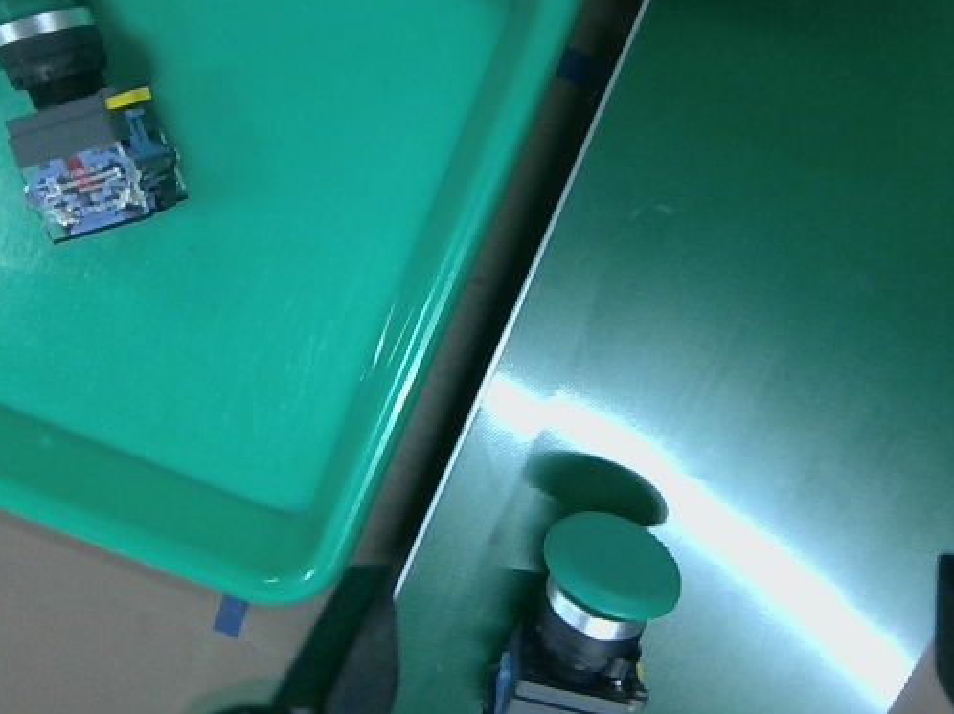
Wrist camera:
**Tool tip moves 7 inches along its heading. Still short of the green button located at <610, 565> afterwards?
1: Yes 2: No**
2: No

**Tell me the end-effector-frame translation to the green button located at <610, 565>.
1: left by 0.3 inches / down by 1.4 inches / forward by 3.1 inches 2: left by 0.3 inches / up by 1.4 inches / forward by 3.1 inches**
1: left by 0.3 inches / down by 1.4 inches / forward by 3.1 inches

